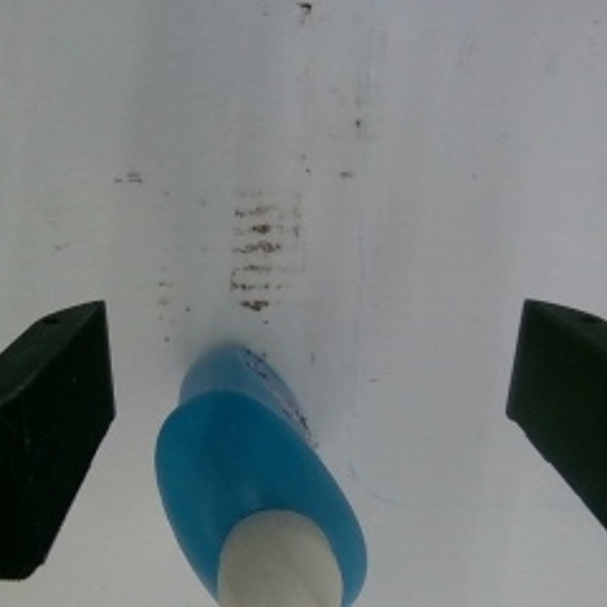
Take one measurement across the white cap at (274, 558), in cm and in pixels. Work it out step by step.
Actual size ≈ 3.0 cm
Endpoints: (221, 558), (335, 558)
Size in pixels = 335 - 221 = 114 px
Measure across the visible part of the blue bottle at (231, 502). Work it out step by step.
Actual size ≈ 5.0 cm
Endpoints: (176, 531), (317, 458)
Size in pixels = √((317 - 176)² + (531 - 458)²) = 159 px
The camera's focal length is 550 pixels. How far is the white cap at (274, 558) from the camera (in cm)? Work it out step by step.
Depth = focal length × actual size / size in pixels = 550 × 3.0 / 114 = 14.5 cm
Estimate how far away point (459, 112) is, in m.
0.33
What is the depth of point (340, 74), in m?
0.33
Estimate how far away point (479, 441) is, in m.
0.34
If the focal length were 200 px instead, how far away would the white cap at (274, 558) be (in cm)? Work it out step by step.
Depth = focal length × actual size / size in pixels = 200 × 3.0 / 114 = 5.3 cm
